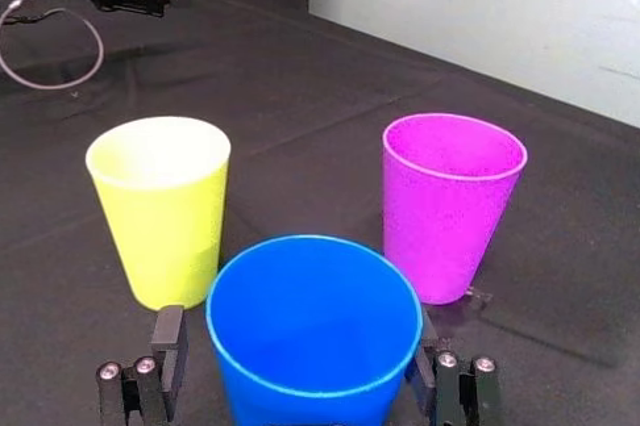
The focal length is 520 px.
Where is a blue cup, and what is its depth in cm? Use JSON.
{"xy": [315, 321], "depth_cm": 19.9}
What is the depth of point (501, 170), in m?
0.25
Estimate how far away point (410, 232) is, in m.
0.24
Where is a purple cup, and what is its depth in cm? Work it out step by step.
Position in the image: (453, 229)
Edges: (384, 179), (494, 230)
Size in pixels = sqrt((494 - 384)**2 + (230 - 179)**2) = 121 px
Real size ~ 5.3 cm
Depth = focal length * real size / size in pixels = 520 * 5.3 / 121 = 22.8 cm
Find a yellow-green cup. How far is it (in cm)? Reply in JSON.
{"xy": [157, 167], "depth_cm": 26.4}
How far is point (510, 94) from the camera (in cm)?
48.0
